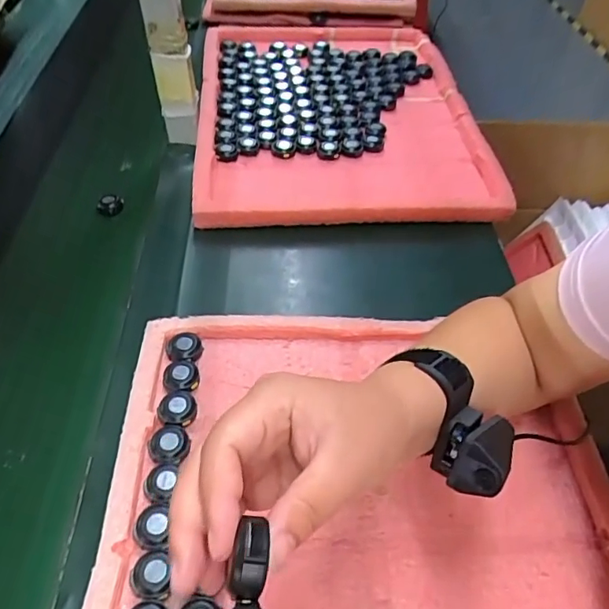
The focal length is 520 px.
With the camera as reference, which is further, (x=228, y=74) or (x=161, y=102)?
(x=228, y=74)

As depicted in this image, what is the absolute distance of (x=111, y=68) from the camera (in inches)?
25.41

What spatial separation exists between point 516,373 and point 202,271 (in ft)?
1.051

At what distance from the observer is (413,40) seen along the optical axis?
3.151 ft

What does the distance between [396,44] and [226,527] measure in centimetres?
94.3

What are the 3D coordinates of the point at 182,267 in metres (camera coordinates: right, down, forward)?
(-0.132, -0.040, 0.570)

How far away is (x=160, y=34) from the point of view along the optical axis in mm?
615

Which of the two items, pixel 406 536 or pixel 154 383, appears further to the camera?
pixel 154 383

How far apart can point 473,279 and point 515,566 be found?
1.091ft

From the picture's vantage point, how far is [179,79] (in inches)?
26.04

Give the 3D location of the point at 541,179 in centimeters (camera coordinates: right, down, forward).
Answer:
(47.3, -25.0, 104.7)

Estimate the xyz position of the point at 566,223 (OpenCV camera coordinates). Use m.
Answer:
(0.546, -0.170, 1.096)

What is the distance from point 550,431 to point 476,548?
4.81 inches

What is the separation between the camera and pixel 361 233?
62.9cm

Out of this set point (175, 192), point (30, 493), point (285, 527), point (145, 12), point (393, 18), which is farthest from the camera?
point (393, 18)

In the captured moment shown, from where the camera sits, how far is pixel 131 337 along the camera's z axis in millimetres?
488

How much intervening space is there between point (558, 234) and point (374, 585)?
3.077ft

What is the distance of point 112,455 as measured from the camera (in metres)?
0.405

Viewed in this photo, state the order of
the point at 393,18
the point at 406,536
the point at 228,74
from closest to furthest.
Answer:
1. the point at 406,536
2. the point at 228,74
3. the point at 393,18

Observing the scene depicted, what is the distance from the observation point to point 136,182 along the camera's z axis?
0.706 m

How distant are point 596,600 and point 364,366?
23.6cm

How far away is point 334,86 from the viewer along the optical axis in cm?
81.7

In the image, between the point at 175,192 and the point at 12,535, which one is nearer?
the point at 12,535
